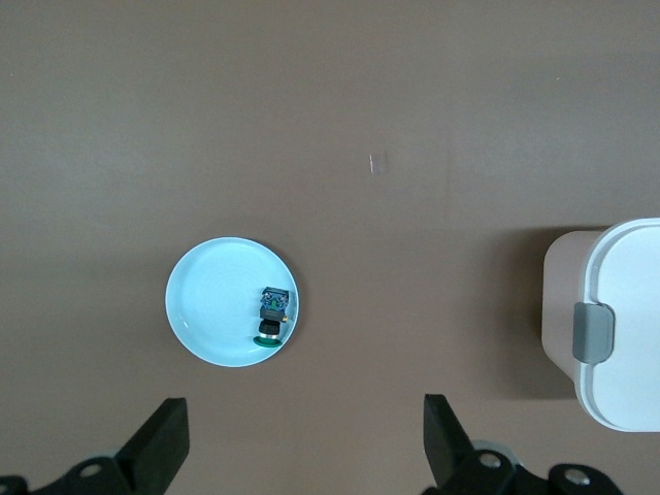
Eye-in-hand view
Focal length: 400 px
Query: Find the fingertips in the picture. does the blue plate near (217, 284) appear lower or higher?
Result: Higher
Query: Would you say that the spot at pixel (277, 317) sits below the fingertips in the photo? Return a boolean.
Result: False
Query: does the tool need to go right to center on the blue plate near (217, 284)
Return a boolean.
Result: False
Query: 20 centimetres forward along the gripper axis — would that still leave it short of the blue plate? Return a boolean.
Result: True
